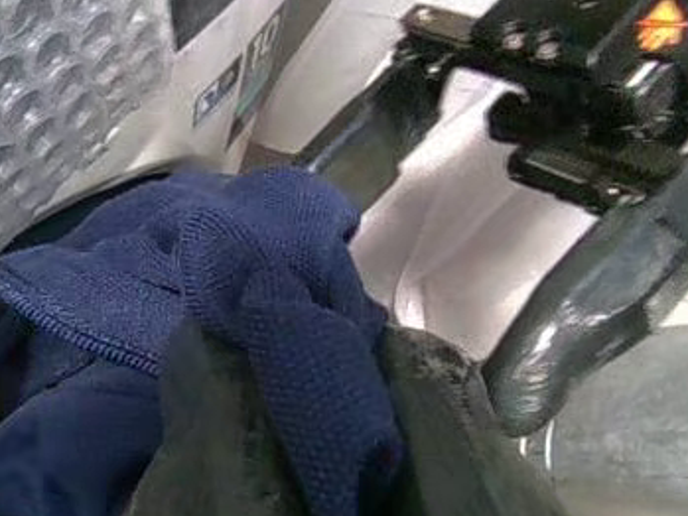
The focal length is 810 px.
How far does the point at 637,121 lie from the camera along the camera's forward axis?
19.4 centimetres

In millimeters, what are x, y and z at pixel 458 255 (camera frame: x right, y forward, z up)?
(70, 513, 2)

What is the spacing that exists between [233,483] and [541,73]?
0.159 meters

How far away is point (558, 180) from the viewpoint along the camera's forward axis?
200 mm

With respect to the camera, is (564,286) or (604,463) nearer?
(564,286)

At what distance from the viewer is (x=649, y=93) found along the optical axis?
0.626 feet

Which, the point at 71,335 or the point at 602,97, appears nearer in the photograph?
the point at 71,335

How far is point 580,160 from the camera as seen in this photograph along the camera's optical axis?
7.84 inches

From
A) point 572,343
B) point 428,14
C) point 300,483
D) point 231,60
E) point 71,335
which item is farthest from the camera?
point 231,60

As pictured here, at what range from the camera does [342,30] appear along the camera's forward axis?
508mm

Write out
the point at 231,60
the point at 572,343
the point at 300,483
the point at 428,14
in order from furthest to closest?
1. the point at 231,60
2. the point at 428,14
3. the point at 572,343
4. the point at 300,483

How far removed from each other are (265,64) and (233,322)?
16.55 inches

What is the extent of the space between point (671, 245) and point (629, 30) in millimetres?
49

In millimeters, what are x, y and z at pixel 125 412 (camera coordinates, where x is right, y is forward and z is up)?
(-31, 112, -22)

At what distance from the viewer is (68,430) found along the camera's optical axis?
113 mm

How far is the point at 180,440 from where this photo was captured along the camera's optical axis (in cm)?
6.8

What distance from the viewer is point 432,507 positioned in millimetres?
62

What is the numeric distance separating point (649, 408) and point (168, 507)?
0.246m

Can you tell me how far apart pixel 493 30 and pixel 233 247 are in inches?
5.43

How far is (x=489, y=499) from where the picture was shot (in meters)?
0.063

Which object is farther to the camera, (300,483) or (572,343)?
(572,343)

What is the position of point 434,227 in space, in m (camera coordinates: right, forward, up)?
(0.056, 0.516, 0.019)

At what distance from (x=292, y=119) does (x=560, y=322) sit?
421mm
